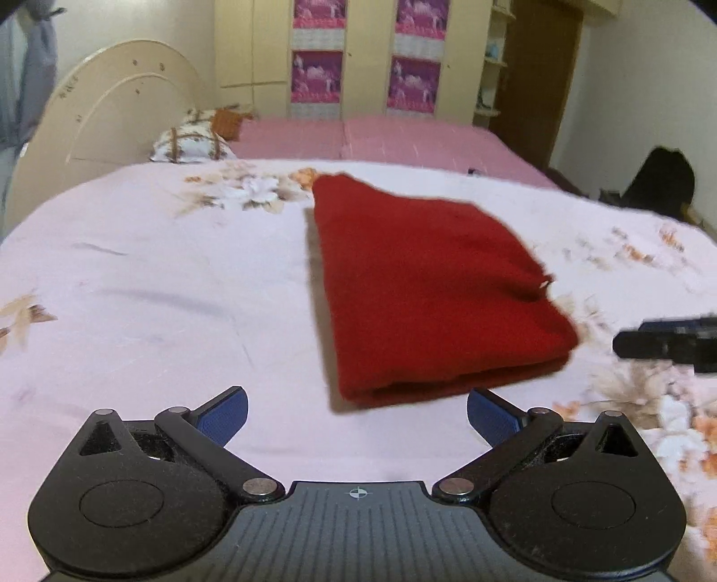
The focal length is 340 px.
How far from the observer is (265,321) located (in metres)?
0.321

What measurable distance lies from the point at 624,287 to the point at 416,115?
98.84 inches

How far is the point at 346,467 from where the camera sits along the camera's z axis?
0.221m

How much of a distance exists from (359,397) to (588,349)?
0.792 ft

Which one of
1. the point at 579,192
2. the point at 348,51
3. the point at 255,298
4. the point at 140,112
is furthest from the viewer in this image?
the point at 579,192

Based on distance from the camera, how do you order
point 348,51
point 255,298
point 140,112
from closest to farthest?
1. point 255,298
2. point 140,112
3. point 348,51

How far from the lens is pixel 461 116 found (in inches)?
92.30

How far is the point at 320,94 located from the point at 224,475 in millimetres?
2763

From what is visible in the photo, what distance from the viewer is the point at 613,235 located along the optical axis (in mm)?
512

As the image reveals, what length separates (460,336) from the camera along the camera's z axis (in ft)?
0.818

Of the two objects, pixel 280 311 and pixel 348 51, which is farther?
pixel 348 51

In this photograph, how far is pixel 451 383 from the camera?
25.9cm

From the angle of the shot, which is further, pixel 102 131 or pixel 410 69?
pixel 410 69

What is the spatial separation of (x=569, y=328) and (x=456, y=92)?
270.9 centimetres

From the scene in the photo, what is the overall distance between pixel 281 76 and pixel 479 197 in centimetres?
234.8

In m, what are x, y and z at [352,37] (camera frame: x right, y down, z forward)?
(-0.054, -2.043, 1.856)

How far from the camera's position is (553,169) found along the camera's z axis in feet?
10.179

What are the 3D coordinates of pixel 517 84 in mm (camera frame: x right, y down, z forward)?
(1534, -2250, 2456)

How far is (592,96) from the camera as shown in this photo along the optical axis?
218.9 centimetres

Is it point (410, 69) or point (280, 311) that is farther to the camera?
point (410, 69)

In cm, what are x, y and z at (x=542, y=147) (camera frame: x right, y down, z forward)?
(198.3, -183.1, 294.0)

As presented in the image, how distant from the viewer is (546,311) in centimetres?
27.2

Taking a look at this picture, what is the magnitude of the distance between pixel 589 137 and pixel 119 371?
377.6cm
